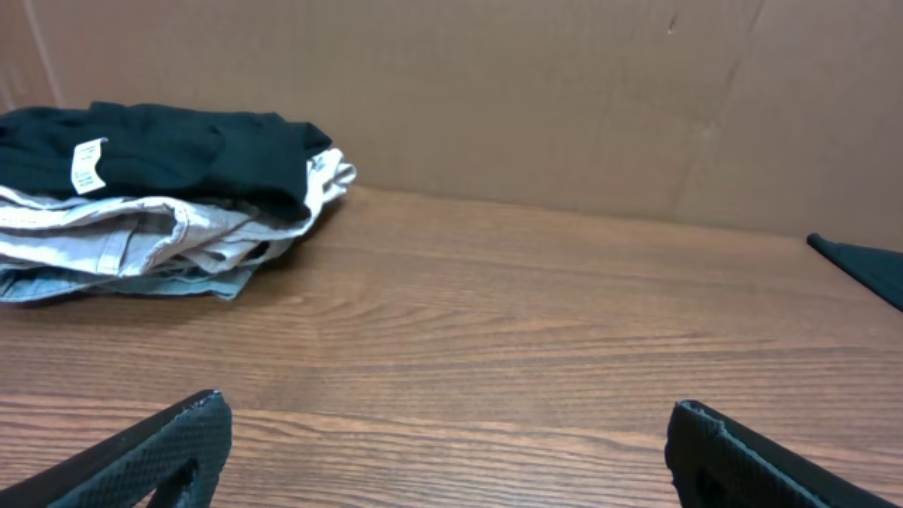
Q1. Forward distance along the gripper's pointing direction, fingertips to the dark cloth seen at (184, 154)? Roughly is fine.
A1. 9 inches

Q2. Advance the TCP 5 inches along its approach direction: would it remain short of the small white tag?
A2. yes

Q3. For alignment with the dark cloth seen at (184, 154), would you move the gripper left or right?
A3. left

Q4. Identify whether the small white tag is left or right of the gripper in the image.
A4. left

